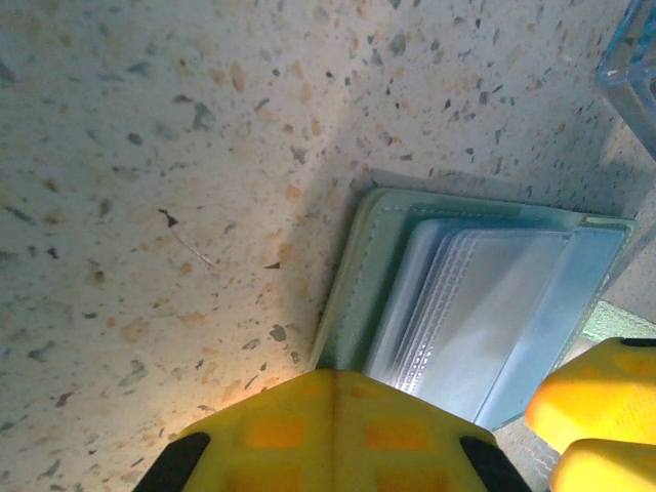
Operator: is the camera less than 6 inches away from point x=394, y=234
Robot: yes
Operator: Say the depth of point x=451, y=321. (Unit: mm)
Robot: 96 millimetres
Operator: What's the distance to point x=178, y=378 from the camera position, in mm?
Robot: 71 millimetres
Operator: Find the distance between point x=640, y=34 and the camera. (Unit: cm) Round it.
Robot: 11 centimetres
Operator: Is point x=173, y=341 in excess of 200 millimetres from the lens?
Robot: no
